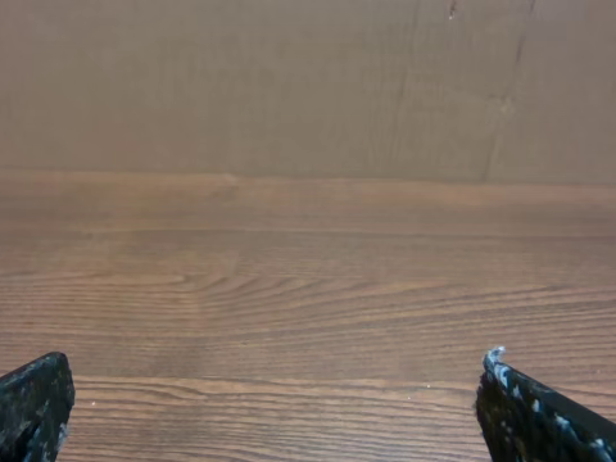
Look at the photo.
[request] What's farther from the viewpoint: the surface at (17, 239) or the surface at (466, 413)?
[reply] the surface at (17, 239)
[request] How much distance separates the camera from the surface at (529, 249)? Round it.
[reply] 48 cm
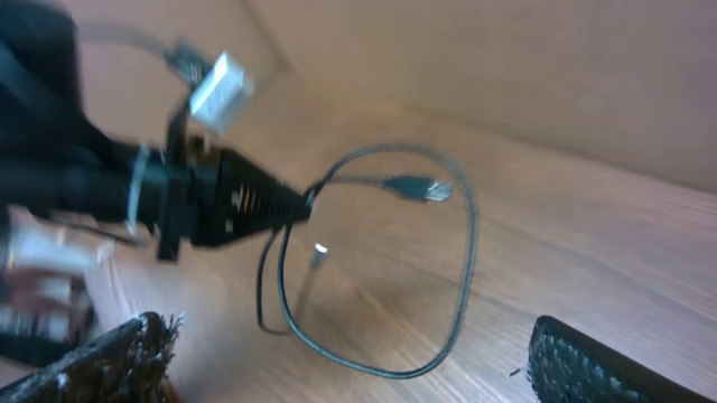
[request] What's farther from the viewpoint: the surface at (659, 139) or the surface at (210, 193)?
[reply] the surface at (659, 139)
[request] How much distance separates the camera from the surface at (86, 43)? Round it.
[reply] 80 cm
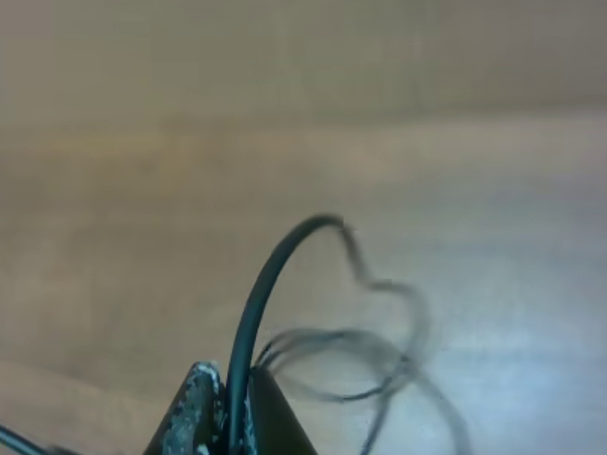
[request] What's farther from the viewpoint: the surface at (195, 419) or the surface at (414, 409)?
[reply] the surface at (414, 409)
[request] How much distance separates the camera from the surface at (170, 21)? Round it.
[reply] 52 cm
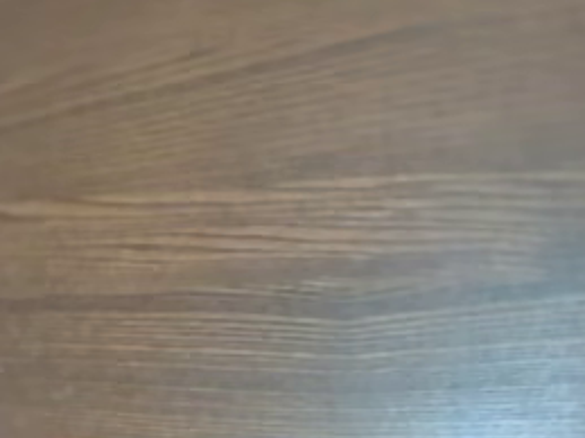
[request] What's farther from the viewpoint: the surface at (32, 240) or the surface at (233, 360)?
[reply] the surface at (32, 240)
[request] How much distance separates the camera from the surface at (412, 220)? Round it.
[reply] 43 cm
